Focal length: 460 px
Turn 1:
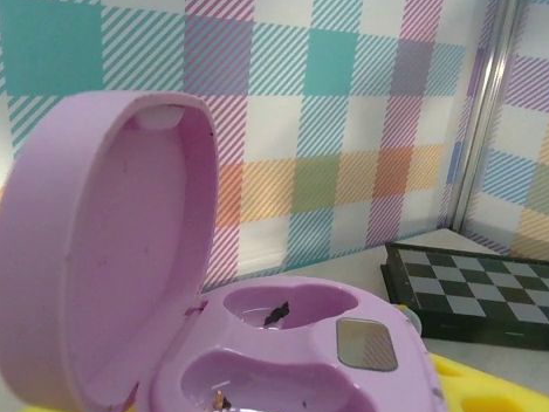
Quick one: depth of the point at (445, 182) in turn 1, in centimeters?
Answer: about 90.7 cm
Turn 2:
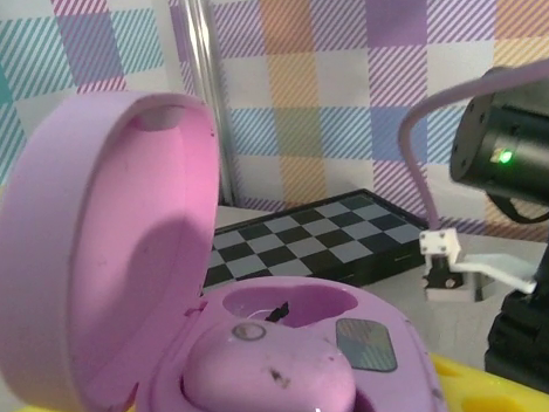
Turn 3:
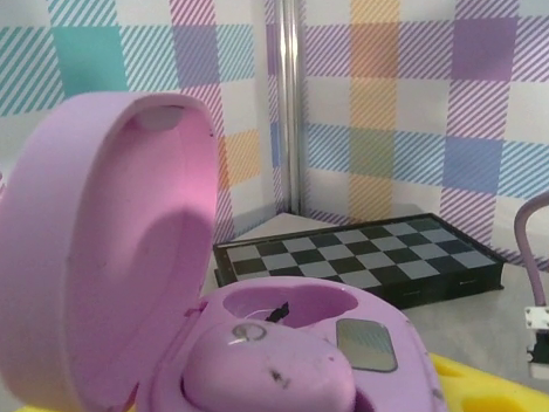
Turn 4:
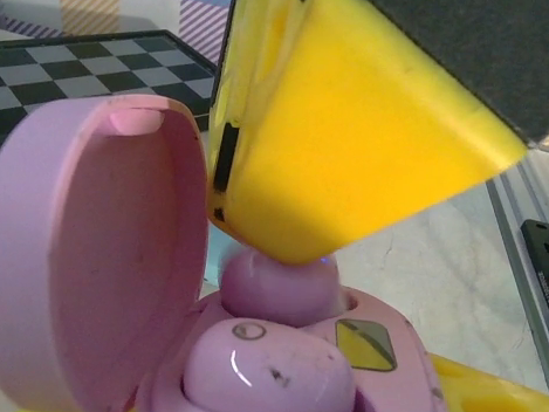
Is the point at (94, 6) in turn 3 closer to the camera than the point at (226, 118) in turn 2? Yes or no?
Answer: yes
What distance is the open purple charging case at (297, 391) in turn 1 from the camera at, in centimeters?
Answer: about 6.4 cm
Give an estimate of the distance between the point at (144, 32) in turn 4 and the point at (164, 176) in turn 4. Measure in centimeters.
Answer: about 56.3 cm
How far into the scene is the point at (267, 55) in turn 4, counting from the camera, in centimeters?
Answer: about 6.7 cm
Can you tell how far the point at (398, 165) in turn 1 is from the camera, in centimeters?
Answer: about 80.4 cm
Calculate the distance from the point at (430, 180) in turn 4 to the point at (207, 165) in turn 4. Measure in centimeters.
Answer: about 5.3 cm
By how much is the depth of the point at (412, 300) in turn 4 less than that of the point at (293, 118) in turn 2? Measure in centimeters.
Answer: 43.1 cm
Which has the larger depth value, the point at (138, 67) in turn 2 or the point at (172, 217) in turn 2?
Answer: the point at (138, 67) in turn 2
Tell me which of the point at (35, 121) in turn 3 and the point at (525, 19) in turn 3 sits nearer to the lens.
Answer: the point at (35, 121) in turn 3
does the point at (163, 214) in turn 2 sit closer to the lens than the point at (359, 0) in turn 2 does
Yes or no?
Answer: yes
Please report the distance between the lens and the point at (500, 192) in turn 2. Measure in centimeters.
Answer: about 24.8 cm
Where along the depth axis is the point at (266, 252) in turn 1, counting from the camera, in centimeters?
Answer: about 68.8 cm
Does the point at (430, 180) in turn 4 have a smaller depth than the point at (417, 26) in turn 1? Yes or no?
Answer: yes
